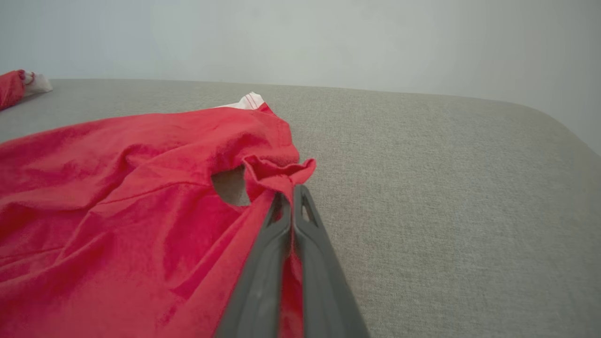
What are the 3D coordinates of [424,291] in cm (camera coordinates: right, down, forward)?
(7.7, 7.7, 14.1)

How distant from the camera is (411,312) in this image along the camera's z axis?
13.3cm

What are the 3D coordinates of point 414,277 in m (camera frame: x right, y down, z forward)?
(0.074, 0.071, 0.146)

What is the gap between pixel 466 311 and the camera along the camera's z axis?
0.133 m

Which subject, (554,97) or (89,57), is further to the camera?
(89,57)

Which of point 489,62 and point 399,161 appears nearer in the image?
point 399,161

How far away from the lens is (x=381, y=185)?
0.199m

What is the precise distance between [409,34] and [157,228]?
0.518 m

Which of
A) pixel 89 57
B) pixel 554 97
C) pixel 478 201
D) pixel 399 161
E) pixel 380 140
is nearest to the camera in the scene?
pixel 478 201

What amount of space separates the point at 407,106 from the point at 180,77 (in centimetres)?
54.0

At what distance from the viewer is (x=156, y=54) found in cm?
54.9

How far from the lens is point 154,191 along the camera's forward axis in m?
0.158

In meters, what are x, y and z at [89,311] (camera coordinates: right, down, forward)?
(-0.118, 0.081, 0.124)

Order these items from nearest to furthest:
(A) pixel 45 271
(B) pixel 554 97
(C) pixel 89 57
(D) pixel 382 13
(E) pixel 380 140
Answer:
(A) pixel 45 271 < (E) pixel 380 140 < (D) pixel 382 13 < (B) pixel 554 97 < (C) pixel 89 57

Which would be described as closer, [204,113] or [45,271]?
[45,271]

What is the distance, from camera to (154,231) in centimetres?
15.0

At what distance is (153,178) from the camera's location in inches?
6.38

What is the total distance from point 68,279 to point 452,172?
0.301 metres

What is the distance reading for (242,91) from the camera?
346mm

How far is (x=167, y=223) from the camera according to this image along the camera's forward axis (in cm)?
14.9

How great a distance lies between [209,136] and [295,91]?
18.6 cm

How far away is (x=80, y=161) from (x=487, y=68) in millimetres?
656

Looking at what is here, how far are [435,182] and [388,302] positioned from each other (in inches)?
4.58
